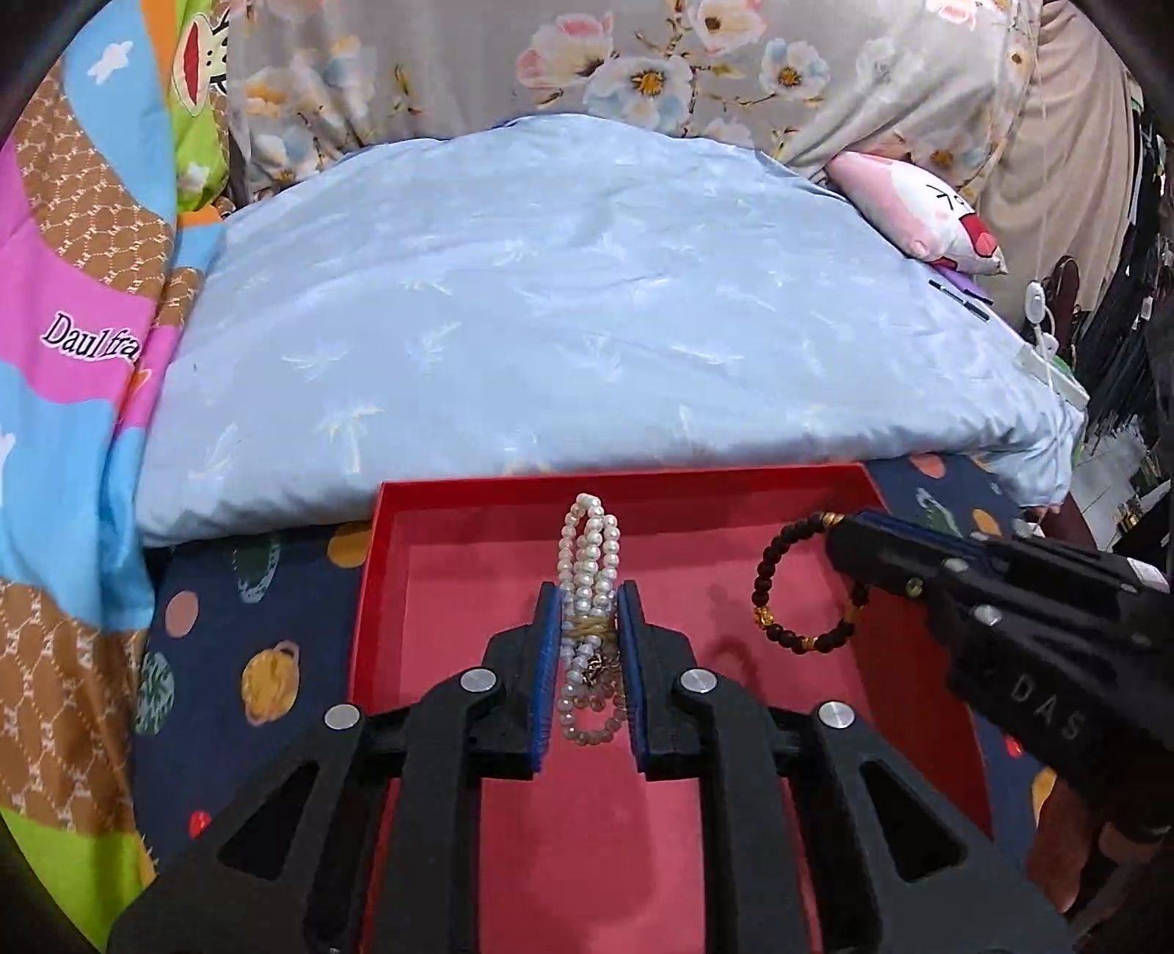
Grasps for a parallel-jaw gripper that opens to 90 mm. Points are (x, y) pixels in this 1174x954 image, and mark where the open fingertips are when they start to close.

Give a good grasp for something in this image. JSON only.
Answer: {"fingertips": [[778, 675], [796, 617]]}

